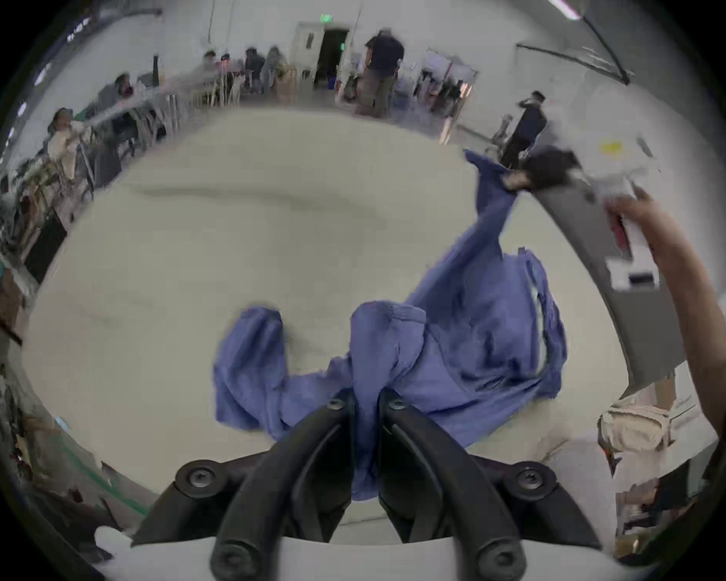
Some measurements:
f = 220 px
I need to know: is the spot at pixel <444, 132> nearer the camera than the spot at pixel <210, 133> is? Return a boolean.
false

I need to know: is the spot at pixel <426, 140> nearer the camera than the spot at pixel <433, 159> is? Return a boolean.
false

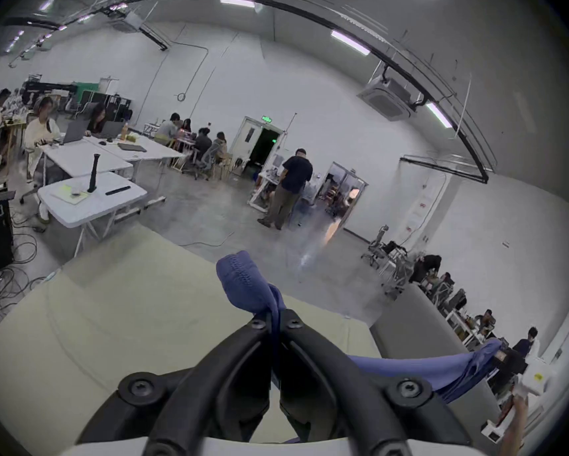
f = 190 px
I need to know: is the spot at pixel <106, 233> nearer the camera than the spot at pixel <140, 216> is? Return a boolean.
true

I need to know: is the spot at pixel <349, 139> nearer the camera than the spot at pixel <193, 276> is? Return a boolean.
false

